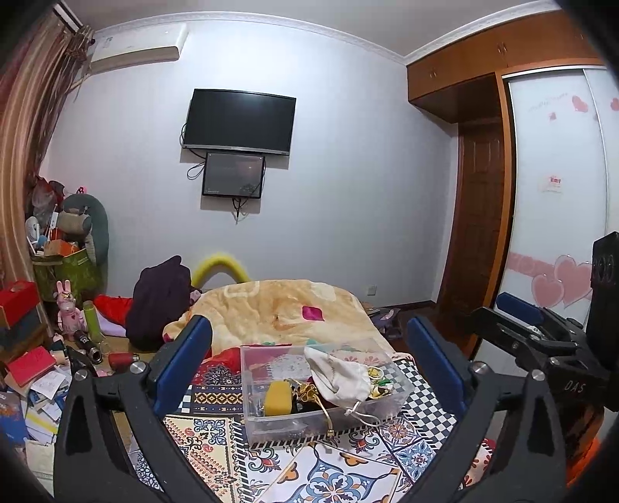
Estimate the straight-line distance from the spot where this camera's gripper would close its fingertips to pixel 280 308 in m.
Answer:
0.794

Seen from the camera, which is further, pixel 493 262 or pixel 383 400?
pixel 493 262

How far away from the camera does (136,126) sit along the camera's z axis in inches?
46.28

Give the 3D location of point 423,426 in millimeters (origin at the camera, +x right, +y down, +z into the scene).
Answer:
(193, 301, 285)

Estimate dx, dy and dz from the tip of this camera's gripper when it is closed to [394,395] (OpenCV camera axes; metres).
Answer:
(0.126, 0.182, 0.158)

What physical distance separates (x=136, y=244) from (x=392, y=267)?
2135 millimetres

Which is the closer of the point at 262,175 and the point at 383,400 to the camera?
the point at 383,400

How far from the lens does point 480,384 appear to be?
2.24 inches

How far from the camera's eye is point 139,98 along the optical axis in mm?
1119

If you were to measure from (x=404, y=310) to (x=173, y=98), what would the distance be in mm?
2762

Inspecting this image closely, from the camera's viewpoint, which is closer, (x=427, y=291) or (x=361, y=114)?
(x=361, y=114)

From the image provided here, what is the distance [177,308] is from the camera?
2.586 feet

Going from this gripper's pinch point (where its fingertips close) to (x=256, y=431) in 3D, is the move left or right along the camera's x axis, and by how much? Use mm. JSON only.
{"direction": "left", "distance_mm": 71}

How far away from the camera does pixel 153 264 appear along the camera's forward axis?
143.7cm

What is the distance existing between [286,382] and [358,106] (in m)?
1.962

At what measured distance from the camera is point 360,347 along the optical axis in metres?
0.443

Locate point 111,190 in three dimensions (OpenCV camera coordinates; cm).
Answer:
(-140.9, -42.4, 121.2)

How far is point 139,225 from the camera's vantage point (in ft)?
4.424

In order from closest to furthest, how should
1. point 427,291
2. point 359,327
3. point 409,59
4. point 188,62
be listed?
1. point 359,327
2. point 188,62
3. point 409,59
4. point 427,291

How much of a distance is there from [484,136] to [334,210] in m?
1.699

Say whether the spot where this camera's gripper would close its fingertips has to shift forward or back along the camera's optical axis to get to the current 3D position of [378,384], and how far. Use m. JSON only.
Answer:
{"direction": "forward", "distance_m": 0.176}

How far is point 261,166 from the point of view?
147.7 cm

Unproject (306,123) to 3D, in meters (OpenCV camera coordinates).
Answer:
(-0.027, -0.923, 1.570)

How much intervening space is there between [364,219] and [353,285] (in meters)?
0.572

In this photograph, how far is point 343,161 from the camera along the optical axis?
1.725 meters

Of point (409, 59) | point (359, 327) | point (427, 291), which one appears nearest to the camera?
point (359, 327)

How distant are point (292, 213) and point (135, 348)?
1.321 metres
